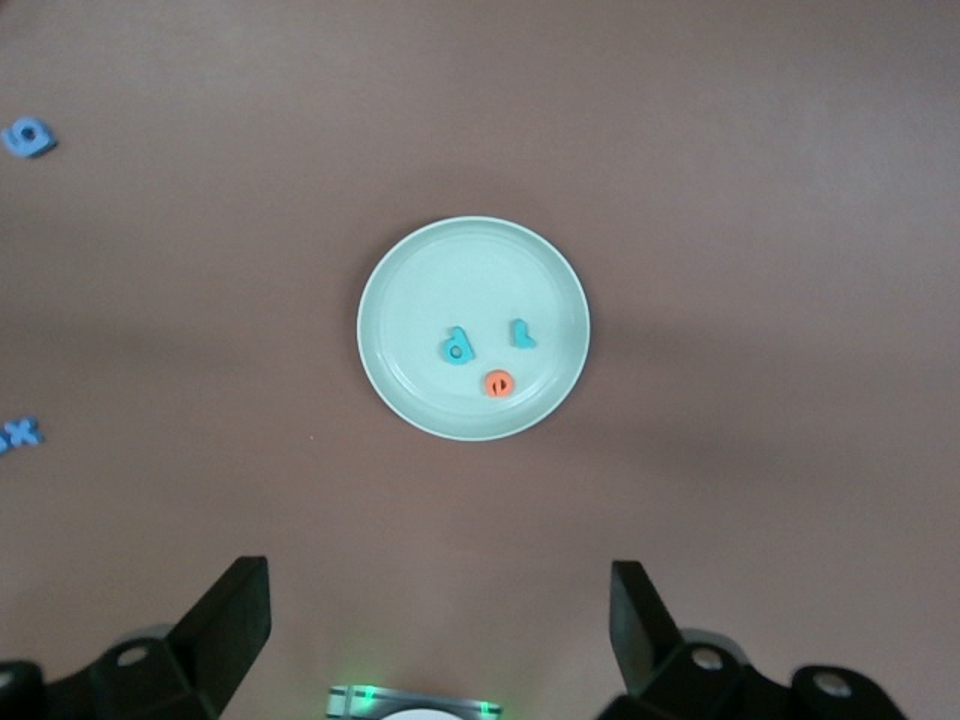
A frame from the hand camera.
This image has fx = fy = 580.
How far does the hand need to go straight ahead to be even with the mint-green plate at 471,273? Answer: 13.7 in ahead.
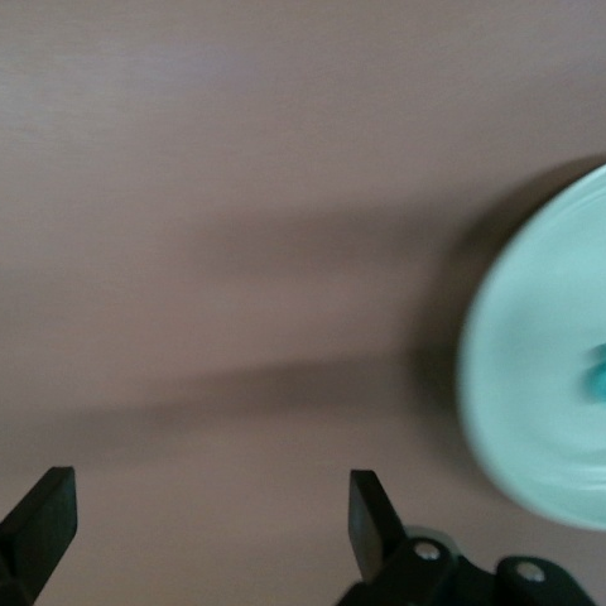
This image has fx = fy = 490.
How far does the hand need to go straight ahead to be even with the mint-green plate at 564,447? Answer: 3.6 in ahead.
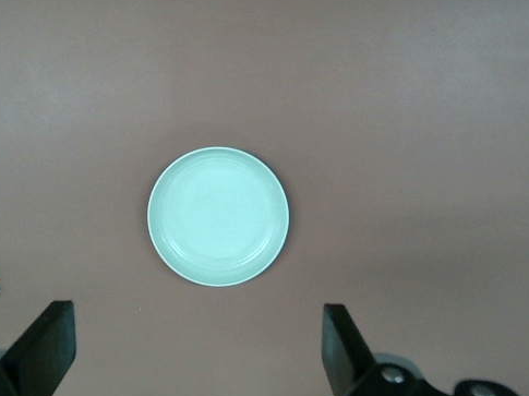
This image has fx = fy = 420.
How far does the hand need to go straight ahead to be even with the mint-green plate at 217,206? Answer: 17.5 in ahead.
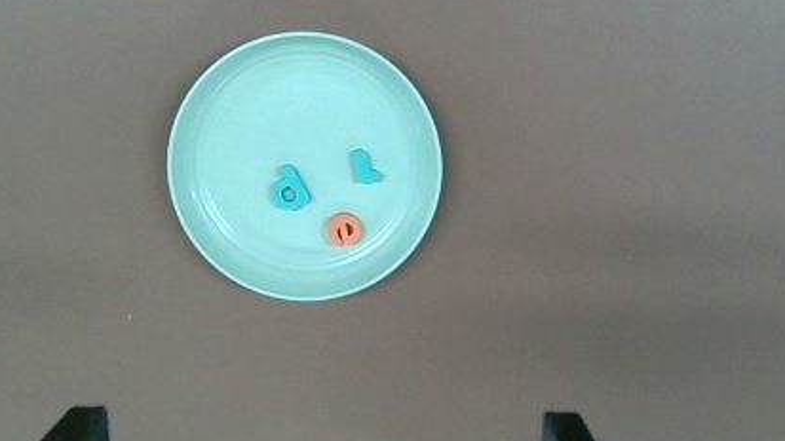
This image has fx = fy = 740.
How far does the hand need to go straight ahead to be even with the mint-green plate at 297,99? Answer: 15.3 in ahead.
